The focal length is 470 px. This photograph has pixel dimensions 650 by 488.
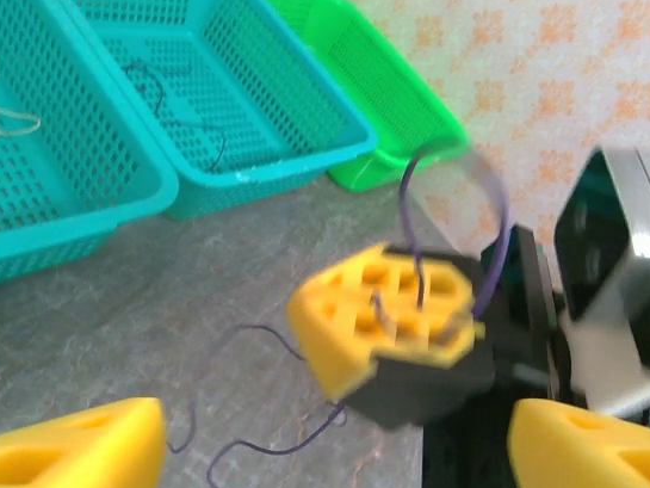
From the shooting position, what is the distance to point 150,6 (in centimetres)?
58.8

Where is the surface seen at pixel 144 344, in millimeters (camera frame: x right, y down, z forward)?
(-143, 80, 374)

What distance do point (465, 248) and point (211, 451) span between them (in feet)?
1.813

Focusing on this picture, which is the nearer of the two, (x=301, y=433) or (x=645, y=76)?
(x=301, y=433)

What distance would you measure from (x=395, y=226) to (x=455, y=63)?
0.281 meters

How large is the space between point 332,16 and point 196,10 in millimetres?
259

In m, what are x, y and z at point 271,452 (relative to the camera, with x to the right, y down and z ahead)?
(-0.043, 0.167, 0.375)

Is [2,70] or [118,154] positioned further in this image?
[2,70]

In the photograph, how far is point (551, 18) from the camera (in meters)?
0.618

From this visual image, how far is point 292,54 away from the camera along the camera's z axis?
572mm

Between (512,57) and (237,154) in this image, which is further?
(512,57)

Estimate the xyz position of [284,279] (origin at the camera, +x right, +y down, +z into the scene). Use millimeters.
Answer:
(-42, 37, 489)

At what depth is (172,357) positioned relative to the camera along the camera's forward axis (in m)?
0.379

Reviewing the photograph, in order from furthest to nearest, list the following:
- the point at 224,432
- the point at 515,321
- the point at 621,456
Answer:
1. the point at 224,432
2. the point at 515,321
3. the point at 621,456

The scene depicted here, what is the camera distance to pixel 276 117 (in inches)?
23.70

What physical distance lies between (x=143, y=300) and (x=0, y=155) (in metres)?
0.173

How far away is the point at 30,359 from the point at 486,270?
1.019 ft

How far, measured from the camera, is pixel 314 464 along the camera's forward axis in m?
0.388

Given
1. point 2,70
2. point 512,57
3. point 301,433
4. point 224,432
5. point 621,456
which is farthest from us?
point 512,57

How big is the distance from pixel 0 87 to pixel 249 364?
0.341 metres

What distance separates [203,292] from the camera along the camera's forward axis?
1.411 feet

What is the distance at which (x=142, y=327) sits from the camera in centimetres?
38.1

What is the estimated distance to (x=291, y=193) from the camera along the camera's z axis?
1.883 ft
